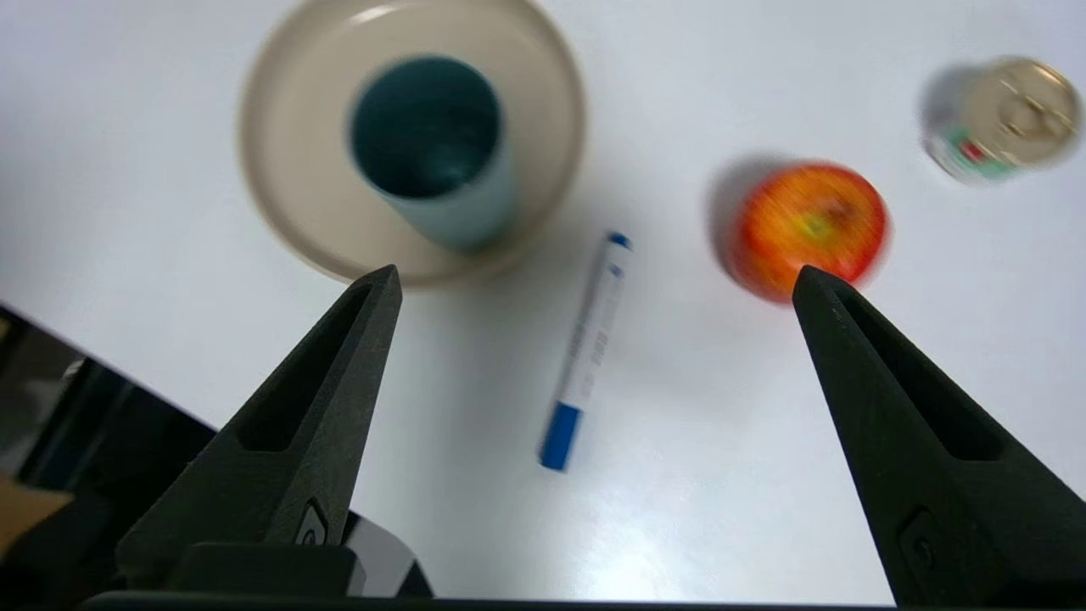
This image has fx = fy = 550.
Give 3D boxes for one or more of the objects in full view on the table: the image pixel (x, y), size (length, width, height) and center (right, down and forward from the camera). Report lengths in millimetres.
- small tin can: [1015, 116], [70, 66, 39], [285, -112, 346] mm

